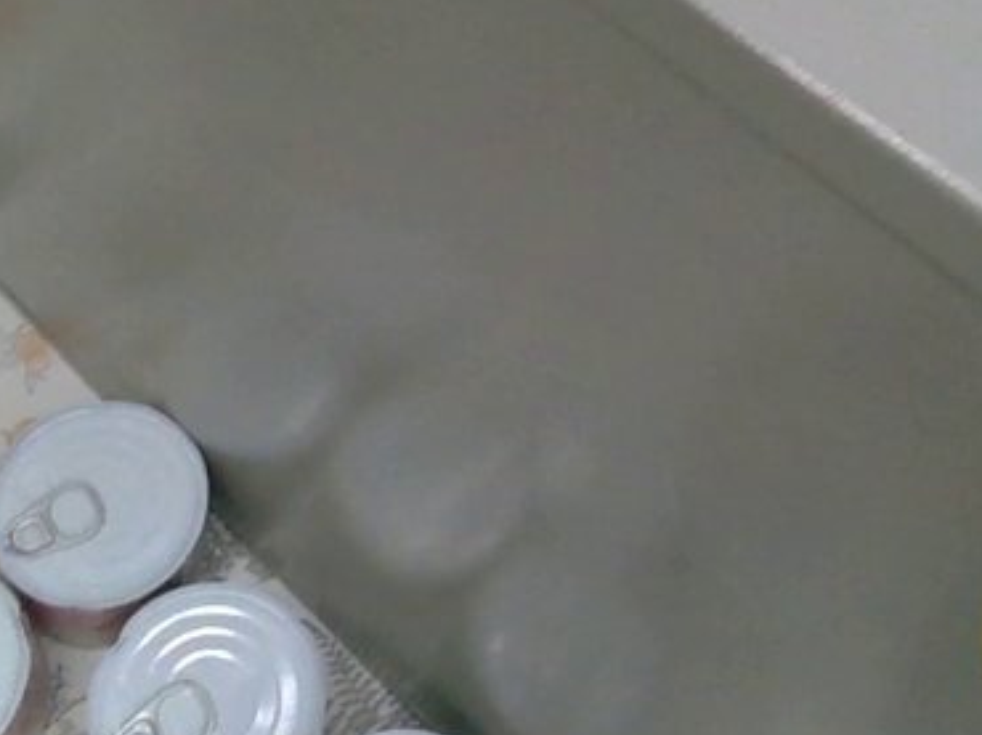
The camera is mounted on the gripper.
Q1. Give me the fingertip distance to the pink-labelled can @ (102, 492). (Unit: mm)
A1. 300 millimetres

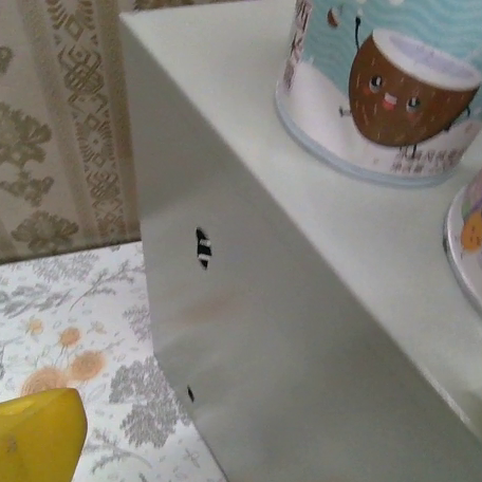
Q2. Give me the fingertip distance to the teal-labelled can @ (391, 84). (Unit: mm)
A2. 85 millimetres

